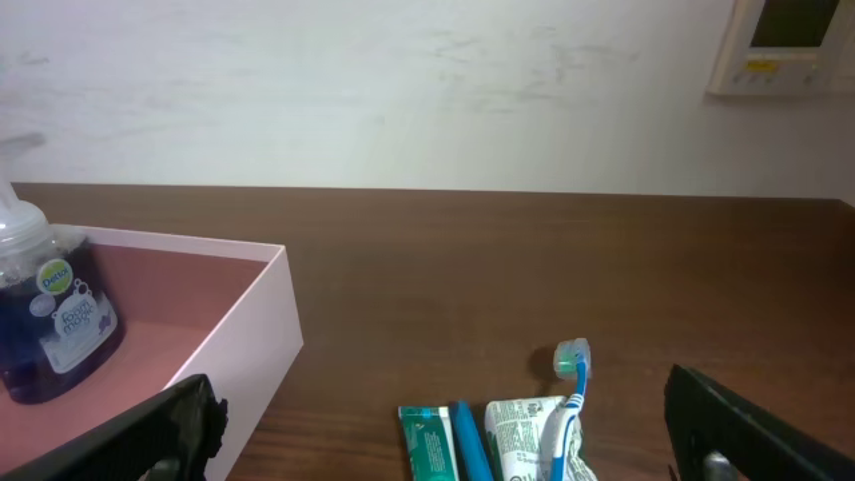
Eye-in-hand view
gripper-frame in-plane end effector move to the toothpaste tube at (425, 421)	right by 0.0 cm and down by 14.9 cm
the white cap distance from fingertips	30.4 cm
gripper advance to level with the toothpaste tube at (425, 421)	13.1 cm
